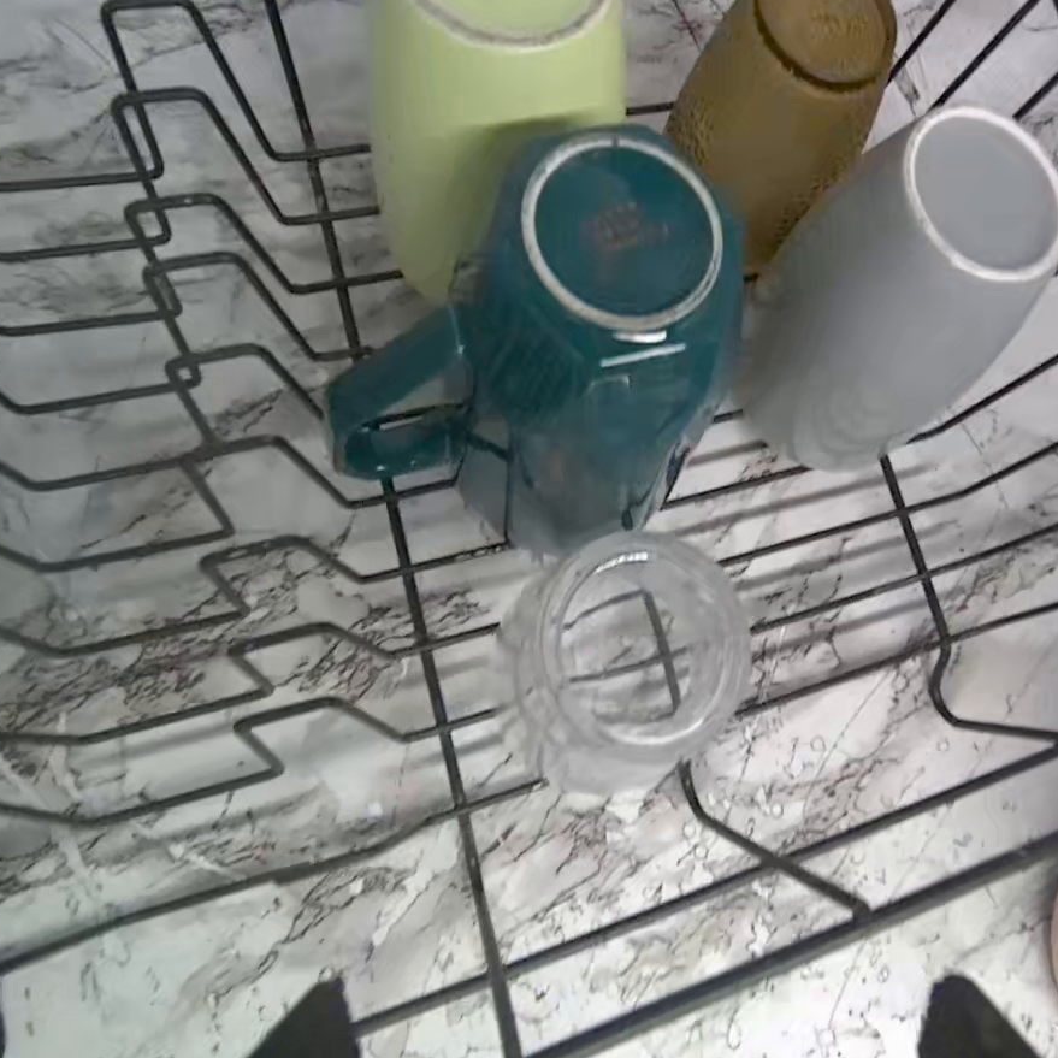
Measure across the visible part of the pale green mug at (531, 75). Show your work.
True size ≈ 7.0 cm
Opposite edges: (368, 78), (625, 74)
Apparent size = √((625 − 368)² + (78 − 74)²) = 257 px
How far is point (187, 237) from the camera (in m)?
0.305
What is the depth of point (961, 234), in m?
0.221
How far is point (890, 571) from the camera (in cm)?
33.6
